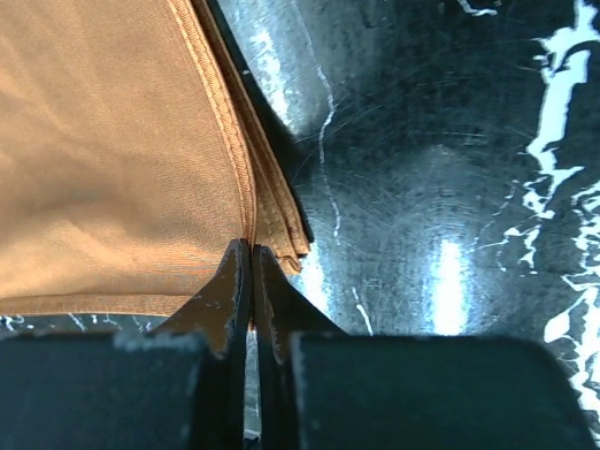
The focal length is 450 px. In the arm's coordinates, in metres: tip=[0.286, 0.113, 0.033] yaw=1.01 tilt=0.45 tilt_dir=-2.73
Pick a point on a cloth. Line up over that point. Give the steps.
Cloth: pixel (81, 160)
Going straight down, the gripper lands at: (269, 223)
Gap right in the picture ≈ -0.078 m
Gap up in the picture ≈ 0.011 m
Picture right, in the arm's axes = (cos(yaw), sin(yaw)) = (cos(1.01), sin(1.01)) = (0.532, 0.847)
Picture up, in the arm's axes = (-sin(yaw), cos(yaw)) = (-0.847, 0.532)
Move = gap right × picture right + gap up × picture up = -0.078 × (0.532, 0.847) + 0.011 × (-0.847, 0.532) = (-0.051, -0.060) m
Goal = tip + move = (0.286, 0.113) + (-0.051, -0.060) = (0.235, 0.053) m
Distance to move = √((-0.051)² + (-0.060)²) = 0.079 m
Lined up to begin with (within 0.02 m)? 0.079 ≥ 0.02, so no
